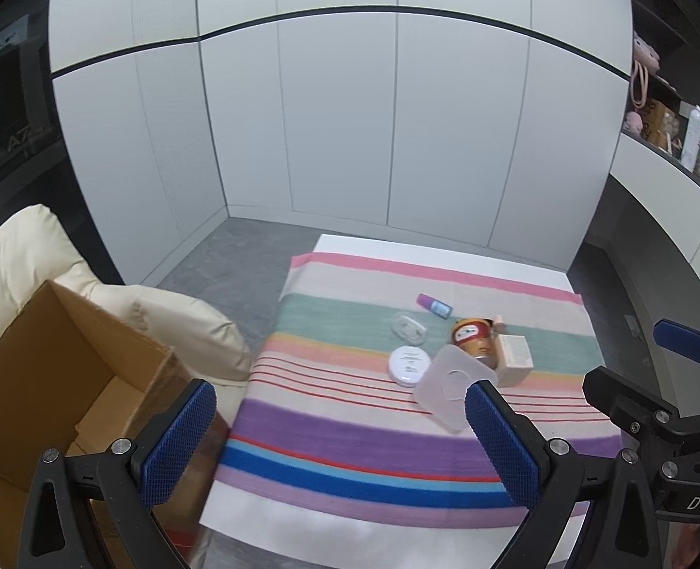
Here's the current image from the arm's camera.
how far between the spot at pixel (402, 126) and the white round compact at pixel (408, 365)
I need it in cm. That's roughly 96.7 centimeters.
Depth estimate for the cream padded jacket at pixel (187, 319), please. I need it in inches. Roughly 13.9 inches from the viewpoint.
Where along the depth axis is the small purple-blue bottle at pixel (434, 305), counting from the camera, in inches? The small purple-blue bottle at pixel (434, 305) sits about 17.3 inches away.
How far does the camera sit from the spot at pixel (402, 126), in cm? Approximately 100.8 centimeters.
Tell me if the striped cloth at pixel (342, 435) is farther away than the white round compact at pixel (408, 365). No
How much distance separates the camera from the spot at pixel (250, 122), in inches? Estimated at 45.7 inches.
